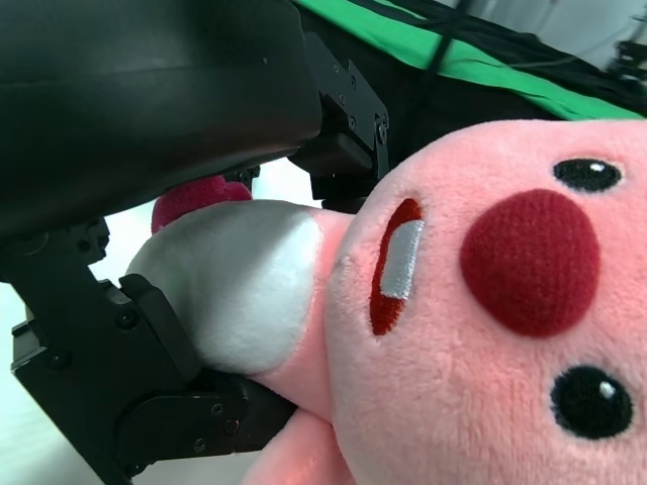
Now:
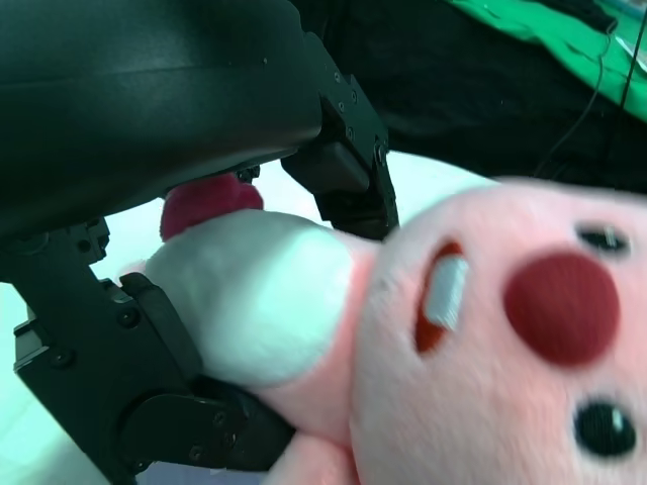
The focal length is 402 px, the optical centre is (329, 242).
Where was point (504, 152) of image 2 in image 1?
hidden
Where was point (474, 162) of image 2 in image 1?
hidden
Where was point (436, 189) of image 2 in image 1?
hidden
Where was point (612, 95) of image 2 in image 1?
out of view
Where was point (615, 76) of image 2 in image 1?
out of view
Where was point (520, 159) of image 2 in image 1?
hidden
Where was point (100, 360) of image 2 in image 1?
on the gripper
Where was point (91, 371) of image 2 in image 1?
on the gripper
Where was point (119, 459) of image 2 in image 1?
on the gripper
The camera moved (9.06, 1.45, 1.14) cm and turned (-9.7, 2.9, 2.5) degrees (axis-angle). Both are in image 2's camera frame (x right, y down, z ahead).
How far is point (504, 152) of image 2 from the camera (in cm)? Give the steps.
In image 1: hidden, so can't triangulate
Depth ~ 70.8 cm
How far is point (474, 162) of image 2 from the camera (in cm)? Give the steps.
In image 1: hidden, so can't triangulate
Depth ~ 72.6 cm
